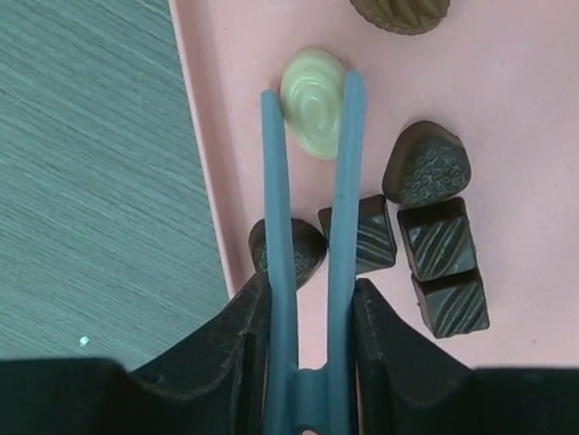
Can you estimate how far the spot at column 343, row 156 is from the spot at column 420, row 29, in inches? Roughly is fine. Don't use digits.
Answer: Two inches.
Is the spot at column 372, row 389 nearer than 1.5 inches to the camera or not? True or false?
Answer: False.
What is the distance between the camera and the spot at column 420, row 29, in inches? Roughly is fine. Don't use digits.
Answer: Seven inches.
